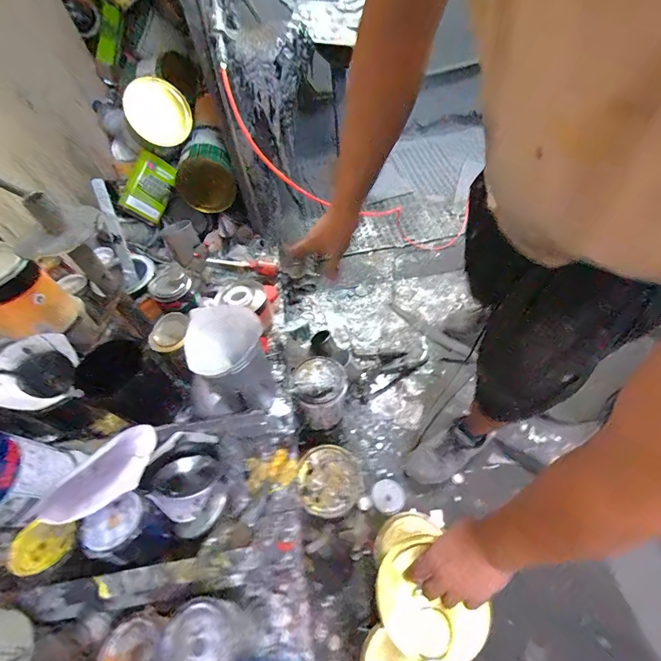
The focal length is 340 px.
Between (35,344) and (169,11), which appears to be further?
(169,11)

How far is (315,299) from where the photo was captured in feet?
4.867

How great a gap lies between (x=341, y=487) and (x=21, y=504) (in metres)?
0.620

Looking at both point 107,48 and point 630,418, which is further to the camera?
point 107,48

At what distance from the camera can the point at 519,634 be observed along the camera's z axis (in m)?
0.815

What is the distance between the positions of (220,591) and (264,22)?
1462 millimetres

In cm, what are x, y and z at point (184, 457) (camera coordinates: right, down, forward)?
(-22.6, 19.7, 53.3)

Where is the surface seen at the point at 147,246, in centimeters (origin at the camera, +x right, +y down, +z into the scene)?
(-54.7, -25.1, 103.2)

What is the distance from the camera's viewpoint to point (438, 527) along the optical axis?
3.105 ft

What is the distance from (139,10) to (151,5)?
49 millimetres

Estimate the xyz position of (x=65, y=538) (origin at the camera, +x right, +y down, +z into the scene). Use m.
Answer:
(-0.306, 0.240, 0.398)

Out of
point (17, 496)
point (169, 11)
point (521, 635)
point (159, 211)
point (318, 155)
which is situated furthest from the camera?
point (318, 155)

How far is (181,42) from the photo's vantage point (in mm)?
1198

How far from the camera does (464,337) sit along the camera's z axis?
50.13 inches

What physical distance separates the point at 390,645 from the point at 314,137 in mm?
1803

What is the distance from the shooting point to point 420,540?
590 mm

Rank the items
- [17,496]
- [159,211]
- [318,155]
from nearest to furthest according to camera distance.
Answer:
1. [17,496]
2. [159,211]
3. [318,155]

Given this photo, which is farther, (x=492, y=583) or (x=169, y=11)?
(x=169, y=11)

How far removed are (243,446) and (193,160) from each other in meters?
0.823

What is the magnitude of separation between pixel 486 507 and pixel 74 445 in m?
1.017

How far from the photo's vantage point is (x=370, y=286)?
4.928ft

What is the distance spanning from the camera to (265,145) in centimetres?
98.1

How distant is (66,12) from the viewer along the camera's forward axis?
104.7 cm
